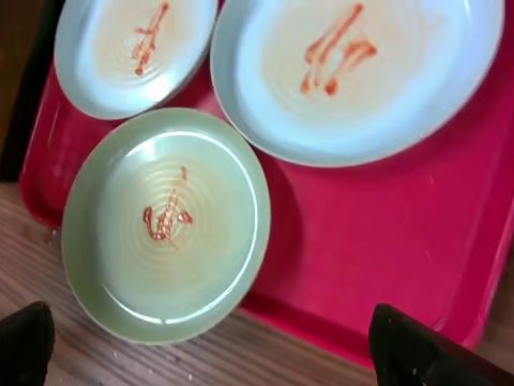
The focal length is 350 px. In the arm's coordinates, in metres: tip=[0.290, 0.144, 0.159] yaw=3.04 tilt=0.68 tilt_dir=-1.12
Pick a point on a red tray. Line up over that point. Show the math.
Red tray: at (393, 226)
Going straight down, the gripper lands at: (303, 271)
Gap right in the picture ≈ 0.059 m
Gap up in the picture ≈ 0.031 m
Picture right, in the arm's axes = (cos(yaw), sin(yaw)) = (cos(3.04), sin(3.04)) = (-0.995, 0.101)
Picture up, in the arm's axes = (-sin(yaw), cos(yaw)) = (-0.101, -0.995)
Move = gap right * picture right + gap up * picture up = 0.059 * (-0.995, 0.101) + 0.031 * (-0.101, -0.995) = (-0.062, -0.025) m
Target = tip + move = (0.290, 0.144) + (-0.062, -0.025) = (0.228, 0.119) m
Length of the move = sqrt((-0.062)^2 + (-0.025)^2) = 0.067 m
Already lined up (within 0.02 m)? 0.067 >= 0.02, so no
